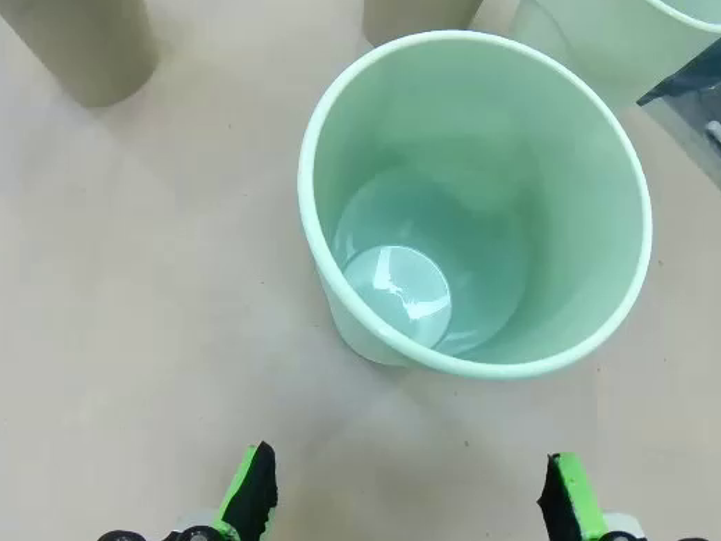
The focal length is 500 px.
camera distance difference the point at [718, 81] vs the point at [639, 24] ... 59 centimetres
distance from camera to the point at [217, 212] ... 27 centimetres
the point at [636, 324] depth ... 27 centimetres
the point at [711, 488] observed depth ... 25 centimetres
